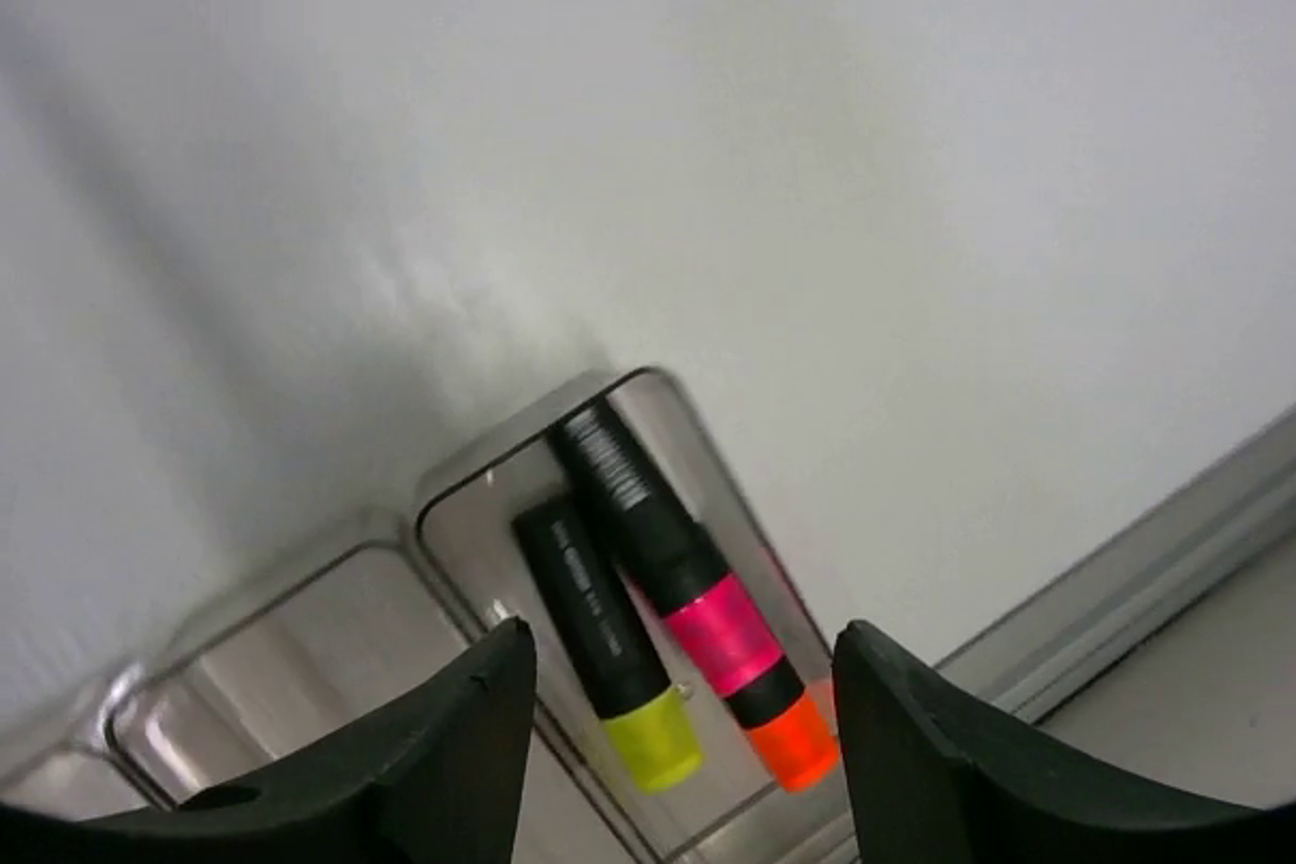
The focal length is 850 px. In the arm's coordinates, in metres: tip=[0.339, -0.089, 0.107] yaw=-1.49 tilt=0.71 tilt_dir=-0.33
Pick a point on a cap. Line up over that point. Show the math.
Cap: at (796, 747)
Where the gripper would land: (559, 516)
Error right in the picture ≈ 0.078 m
Error up in the picture ≈ -0.087 m
Picture right, in the arm's axes = (cos(yaw), sin(yaw)) = (cos(-1.49), sin(-1.49)) = (0.081, -0.997)
Picture up, in the arm's axes = (-sin(yaw), cos(yaw)) = (0.997, 0.081)
Move = error right × picture right + error up × picture up = 0.078 × (0.081, -0.997) + (-0.087) × (0.997, 0.081) = (-0.080, -0.085) m
Goal = tip + move = (0.339, -0.089) + (-0.080, -0.085) = (0.259, -0.174) m
Length of the move = √((-0.080)² + (-0.085)²) = 0.117 m
Lined up to begin with (within 0.02 m)? 0.117 ≥ 0.02, so no
